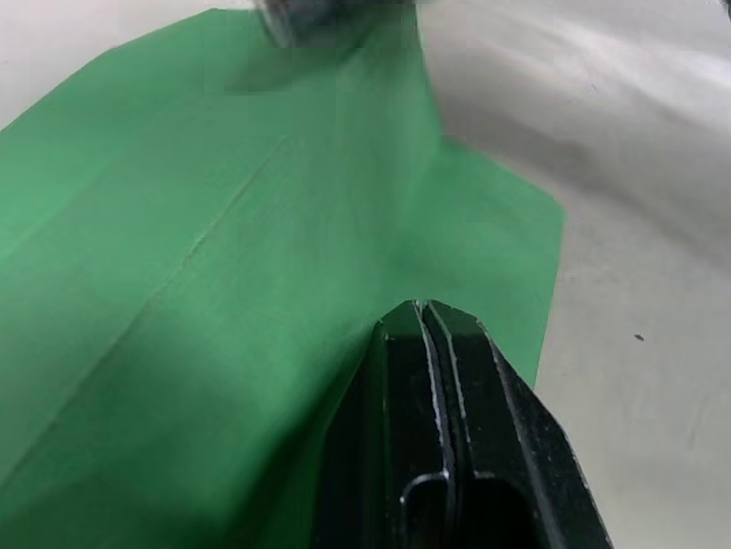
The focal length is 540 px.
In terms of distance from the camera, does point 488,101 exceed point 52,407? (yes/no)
yes
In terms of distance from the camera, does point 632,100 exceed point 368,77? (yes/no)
yes
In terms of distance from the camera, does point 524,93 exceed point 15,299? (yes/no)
yes
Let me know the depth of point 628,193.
14.5 cm
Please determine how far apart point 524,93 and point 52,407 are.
15.3 cm
